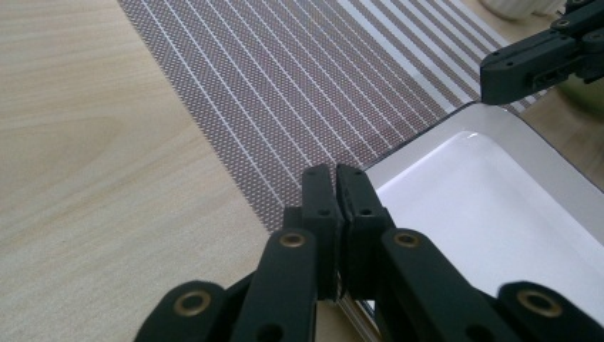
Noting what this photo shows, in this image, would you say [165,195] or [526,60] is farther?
[526,60]

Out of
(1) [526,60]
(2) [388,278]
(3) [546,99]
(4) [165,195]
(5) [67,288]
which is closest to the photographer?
(2) [388,278]

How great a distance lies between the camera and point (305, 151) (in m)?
0.163

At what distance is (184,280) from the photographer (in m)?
0.117

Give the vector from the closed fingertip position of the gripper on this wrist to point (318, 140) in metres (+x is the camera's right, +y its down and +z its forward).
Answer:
(-0.001, -0.024, 0.056)

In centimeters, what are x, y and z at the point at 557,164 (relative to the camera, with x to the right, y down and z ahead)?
(15.0, -0.4, 18.1)

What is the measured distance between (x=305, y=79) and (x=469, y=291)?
0.526ft

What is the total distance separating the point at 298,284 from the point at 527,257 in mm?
162

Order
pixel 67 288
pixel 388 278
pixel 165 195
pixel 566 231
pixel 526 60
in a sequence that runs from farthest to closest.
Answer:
pixel 566 231 > pixel 526 60 > pixel 165 195 > pixel 67 288 > pixel 388 278

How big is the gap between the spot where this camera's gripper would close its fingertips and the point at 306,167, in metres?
0.046

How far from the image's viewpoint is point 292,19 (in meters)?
0.218

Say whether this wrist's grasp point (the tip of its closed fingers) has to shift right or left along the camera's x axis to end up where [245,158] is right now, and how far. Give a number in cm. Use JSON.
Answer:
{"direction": "left", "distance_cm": 3.7}

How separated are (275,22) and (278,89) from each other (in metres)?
0.062

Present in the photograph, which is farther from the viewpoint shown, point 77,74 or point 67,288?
point 77,74

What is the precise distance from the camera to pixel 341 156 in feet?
0.551

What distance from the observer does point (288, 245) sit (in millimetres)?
68

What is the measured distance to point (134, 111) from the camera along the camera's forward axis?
147mm

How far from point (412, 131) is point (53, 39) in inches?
7.99

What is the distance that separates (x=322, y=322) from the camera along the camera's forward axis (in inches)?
4.38

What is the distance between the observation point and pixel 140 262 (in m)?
0.116

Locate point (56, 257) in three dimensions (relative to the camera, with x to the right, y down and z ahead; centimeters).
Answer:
(-8.8, 3.1, 11.0)

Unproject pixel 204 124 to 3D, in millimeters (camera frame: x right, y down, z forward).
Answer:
(-49, -23, 154)

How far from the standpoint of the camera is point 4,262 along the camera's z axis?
10.5 cm

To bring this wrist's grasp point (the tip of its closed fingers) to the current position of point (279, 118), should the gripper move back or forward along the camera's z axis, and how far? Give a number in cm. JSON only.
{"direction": "forward", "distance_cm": 5.6}

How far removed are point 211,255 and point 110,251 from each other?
37 mm

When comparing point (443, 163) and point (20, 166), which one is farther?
point (443, 163)
